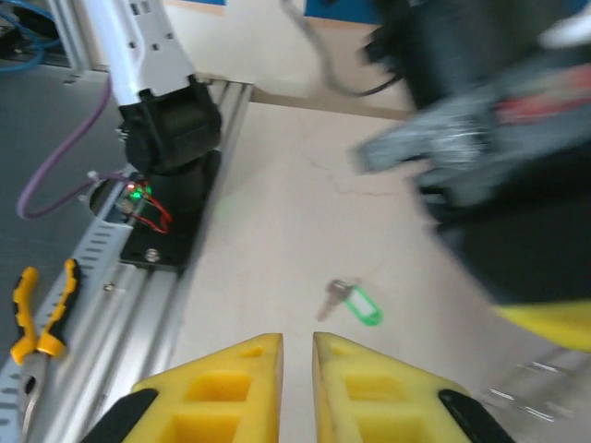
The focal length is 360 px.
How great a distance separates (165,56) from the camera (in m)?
0.31

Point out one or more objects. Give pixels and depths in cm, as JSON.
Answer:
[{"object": "small green-tagged key", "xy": [355, 305], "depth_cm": 36.4}]

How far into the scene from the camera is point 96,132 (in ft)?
1.68

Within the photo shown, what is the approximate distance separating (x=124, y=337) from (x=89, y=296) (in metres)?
0.06

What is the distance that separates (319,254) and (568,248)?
1.004 feet

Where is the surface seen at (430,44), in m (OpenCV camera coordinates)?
(0.043, -0.056, 0.113)

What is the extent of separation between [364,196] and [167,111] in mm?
267

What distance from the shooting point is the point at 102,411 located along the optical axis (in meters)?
0.28

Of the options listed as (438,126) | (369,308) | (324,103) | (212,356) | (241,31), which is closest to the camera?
(212,356)

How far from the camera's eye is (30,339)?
0.954ft

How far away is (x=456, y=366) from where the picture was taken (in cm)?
33.1

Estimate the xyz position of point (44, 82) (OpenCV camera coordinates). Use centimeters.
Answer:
(-40.9, -22.8, 59.0)

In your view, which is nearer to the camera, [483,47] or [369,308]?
[483,47]

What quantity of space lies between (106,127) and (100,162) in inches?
3.17

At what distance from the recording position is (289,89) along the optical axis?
0.66m

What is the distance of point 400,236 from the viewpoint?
43.5 cm

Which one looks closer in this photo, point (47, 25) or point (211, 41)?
point (211, 41)

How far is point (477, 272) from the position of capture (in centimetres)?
12.6
